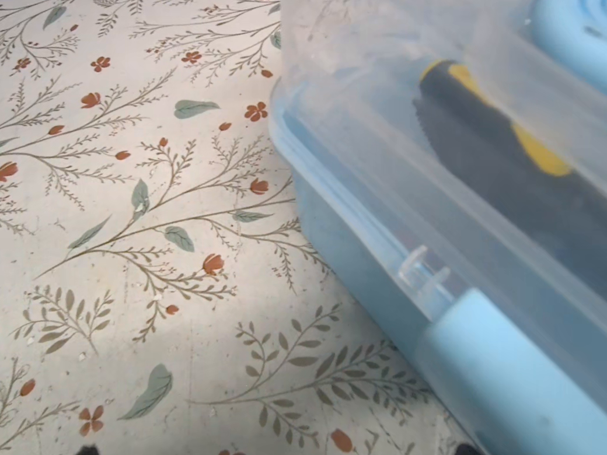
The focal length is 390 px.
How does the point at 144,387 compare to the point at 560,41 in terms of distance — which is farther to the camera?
the point at 144,387

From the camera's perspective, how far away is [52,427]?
0.168 metres

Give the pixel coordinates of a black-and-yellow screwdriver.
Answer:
[495,137]

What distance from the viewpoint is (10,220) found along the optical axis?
231mm

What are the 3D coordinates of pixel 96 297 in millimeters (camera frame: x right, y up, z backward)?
(-111, -35, -201)

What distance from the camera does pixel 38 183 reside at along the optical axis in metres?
0.245

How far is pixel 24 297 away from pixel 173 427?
0.112 metres

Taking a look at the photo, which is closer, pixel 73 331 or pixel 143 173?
pixel 73 331

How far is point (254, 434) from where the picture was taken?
0.538 ft

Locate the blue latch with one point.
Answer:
(532,409)

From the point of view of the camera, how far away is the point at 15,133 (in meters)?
0.270

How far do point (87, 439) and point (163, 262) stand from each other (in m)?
0.085

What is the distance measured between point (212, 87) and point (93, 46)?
12.3 centimetres

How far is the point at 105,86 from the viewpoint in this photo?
0.292 meters

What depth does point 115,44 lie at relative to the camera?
319 millimetres

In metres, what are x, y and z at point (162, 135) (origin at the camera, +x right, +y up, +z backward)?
(-0.096, 0.057, -0.261)

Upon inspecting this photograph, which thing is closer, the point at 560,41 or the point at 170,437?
the point at 560,41

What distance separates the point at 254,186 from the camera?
234 millimetres

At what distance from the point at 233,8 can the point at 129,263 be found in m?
0.229
